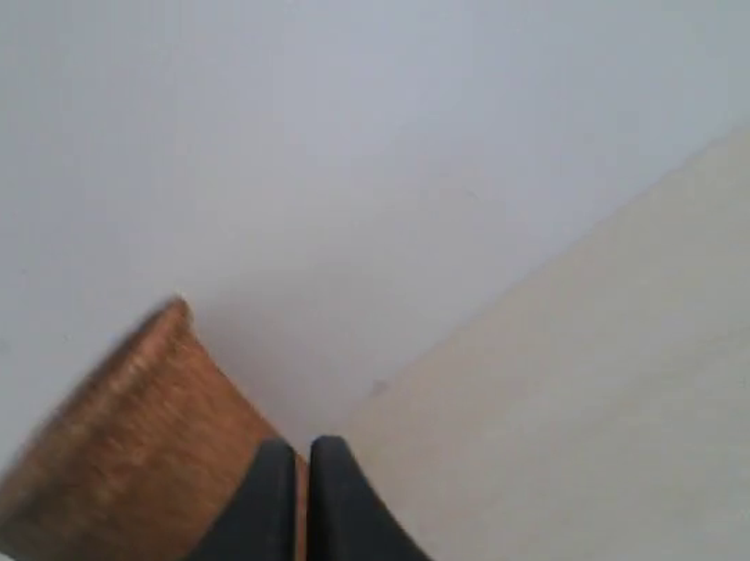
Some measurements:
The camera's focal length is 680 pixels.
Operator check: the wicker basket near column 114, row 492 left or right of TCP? left
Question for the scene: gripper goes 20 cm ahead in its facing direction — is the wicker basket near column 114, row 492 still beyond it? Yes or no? yes
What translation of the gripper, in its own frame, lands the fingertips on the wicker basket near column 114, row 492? 13.0 cm to the left / 22.4 cm down / 31.0 cm forward
